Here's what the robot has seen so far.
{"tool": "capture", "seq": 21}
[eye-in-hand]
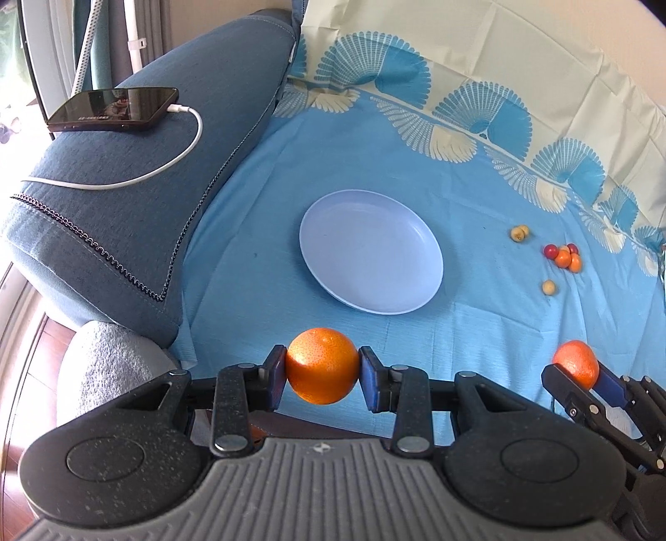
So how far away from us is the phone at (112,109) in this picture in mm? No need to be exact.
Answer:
228 mm
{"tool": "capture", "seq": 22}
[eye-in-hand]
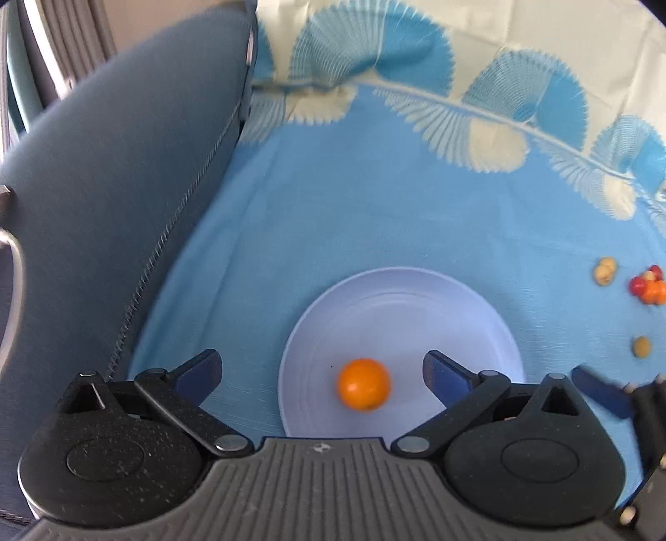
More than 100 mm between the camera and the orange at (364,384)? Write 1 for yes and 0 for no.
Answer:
1
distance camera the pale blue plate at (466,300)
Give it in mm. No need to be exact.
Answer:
243 mm
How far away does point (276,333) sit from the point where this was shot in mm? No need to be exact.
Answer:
244 mm
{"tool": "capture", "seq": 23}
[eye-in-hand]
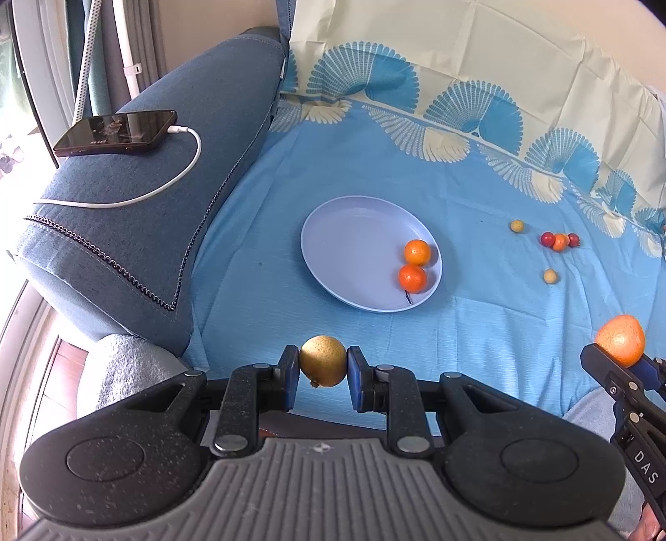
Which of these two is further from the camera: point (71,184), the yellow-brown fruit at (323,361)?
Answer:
point (71,184)
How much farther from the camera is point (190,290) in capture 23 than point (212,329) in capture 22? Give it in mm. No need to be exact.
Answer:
105 mm
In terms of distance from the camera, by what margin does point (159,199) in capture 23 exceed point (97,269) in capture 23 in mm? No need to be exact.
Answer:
61 mm
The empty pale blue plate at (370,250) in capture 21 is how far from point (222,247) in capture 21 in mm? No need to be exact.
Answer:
189 mm
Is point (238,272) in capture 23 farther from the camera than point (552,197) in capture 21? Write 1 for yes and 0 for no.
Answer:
0
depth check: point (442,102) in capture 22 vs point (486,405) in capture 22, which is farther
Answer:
point (442,102) in capture 22
